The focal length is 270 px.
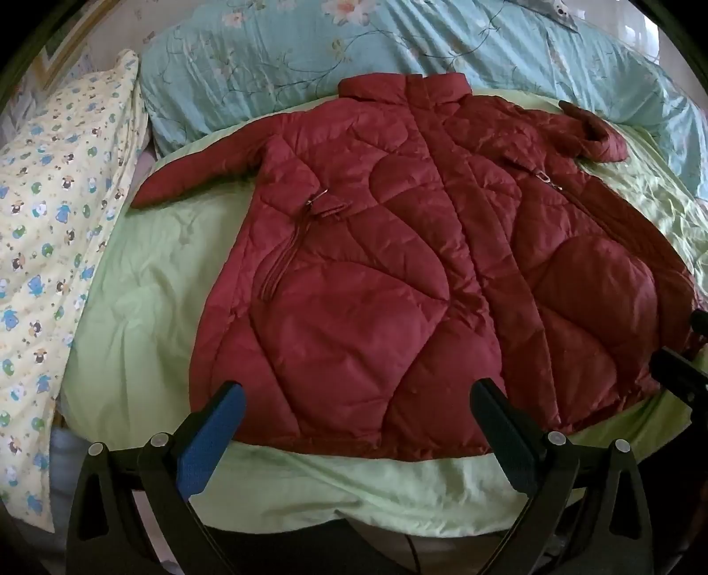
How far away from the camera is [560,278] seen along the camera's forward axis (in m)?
0.228

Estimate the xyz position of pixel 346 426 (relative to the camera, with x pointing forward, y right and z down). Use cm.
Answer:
(18.1, -0.6, 9.5)

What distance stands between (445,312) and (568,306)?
13.5 cm

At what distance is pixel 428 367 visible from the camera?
19.9cm

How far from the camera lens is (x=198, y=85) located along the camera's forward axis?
16.07 inches

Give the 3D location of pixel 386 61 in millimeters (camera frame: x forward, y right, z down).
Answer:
(402, 64, -472)

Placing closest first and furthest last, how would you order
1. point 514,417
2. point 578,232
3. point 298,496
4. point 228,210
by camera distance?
point 514,417, point 298,496, point 578,232, point 228,210

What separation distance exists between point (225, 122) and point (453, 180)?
20.74 inches

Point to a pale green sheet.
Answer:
(132, 309)

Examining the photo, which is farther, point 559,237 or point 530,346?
point 559,237

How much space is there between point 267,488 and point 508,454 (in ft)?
0.593

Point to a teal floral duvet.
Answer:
(309, 58)

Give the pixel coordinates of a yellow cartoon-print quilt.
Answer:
[58,221]

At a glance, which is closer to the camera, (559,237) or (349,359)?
(349,359)

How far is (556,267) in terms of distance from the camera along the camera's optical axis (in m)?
0.237

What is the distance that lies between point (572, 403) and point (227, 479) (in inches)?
11.74

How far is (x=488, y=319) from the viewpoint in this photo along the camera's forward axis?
8.79 inches

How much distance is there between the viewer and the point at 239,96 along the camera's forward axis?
0.445 m

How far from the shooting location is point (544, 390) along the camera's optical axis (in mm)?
178

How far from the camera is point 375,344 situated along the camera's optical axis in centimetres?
20.5

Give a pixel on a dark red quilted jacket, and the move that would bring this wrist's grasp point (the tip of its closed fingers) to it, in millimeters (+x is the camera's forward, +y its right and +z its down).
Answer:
(398, 265), offset (125, 41, -62)
